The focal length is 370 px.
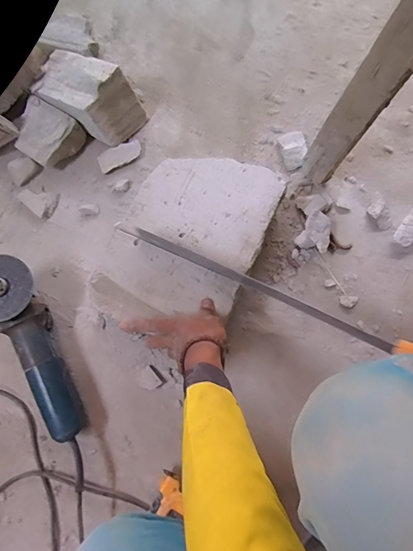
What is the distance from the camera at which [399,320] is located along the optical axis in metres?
0.610

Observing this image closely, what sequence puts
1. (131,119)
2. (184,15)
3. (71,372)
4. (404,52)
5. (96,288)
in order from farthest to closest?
1. (184,15)
2. (131,119)
3. (71,372)
4. (96,288)
5. (404,52)

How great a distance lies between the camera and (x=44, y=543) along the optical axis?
538 mm

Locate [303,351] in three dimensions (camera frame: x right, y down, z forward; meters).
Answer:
(0.159, 0.126, 0.605)

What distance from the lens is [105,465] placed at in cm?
56.2

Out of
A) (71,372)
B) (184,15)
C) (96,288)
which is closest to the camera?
(96,288)

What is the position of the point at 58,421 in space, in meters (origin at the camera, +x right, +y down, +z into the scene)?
(-0.215, 0.212, 0.533)

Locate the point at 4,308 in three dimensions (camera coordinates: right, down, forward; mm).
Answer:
(-294, 48, 536)

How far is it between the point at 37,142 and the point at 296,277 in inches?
20.04

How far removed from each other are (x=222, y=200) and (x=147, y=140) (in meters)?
0.240

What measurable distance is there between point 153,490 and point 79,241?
1.376ft

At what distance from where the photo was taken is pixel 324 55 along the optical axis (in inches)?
28.84

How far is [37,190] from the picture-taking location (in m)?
0.671

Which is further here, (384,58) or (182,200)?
(182,200)

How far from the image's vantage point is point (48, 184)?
2.217ft

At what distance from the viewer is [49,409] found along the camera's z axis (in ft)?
1.767

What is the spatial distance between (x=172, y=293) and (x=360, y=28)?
0.674 m

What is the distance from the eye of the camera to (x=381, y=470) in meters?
0.180

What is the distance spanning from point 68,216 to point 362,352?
55.1cm

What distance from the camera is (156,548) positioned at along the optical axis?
0.987 feet

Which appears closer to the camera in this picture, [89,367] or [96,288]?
[96,288]

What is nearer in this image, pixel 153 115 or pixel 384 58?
pixel 384 58

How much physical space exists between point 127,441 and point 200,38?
763mm
